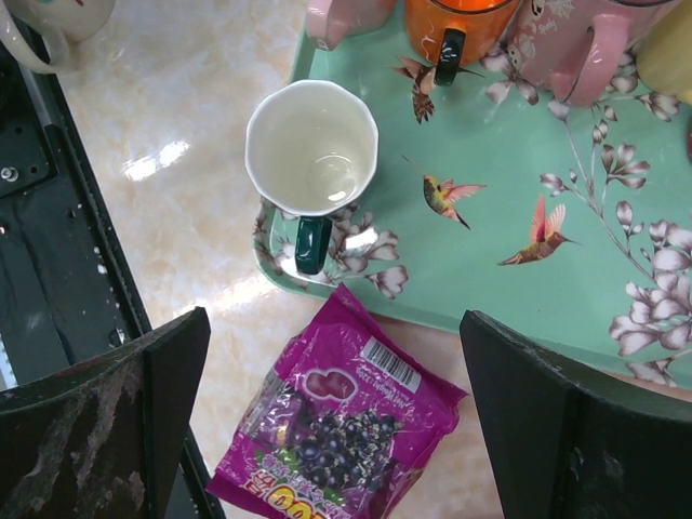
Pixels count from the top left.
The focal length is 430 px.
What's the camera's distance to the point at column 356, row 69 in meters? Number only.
0.370
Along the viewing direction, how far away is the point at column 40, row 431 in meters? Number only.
0.066
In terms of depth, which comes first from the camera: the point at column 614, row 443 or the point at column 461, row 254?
point at column 614, row 443
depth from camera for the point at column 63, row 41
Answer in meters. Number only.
0.377
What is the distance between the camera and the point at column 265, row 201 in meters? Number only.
0.360
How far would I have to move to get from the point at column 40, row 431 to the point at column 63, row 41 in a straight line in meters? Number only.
0.436
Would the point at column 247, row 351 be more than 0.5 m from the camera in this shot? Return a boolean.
False
